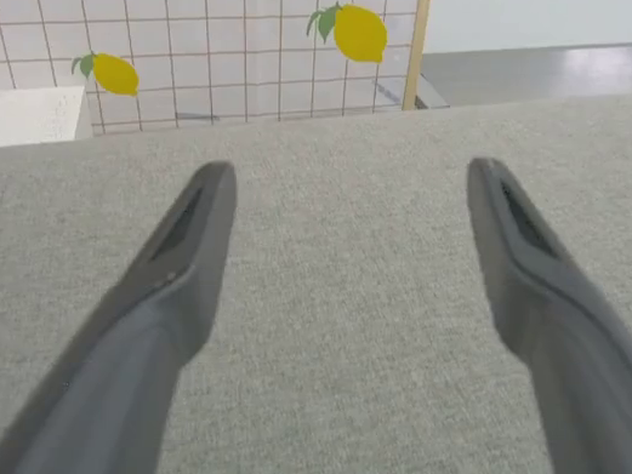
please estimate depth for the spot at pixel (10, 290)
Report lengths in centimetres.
21.7

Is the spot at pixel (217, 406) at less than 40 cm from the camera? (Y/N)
Y

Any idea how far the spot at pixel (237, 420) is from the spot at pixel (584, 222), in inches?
6.7

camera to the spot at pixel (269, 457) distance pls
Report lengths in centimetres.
17.5

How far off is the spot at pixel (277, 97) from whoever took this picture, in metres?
0.840

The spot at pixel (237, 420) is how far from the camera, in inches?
7.2

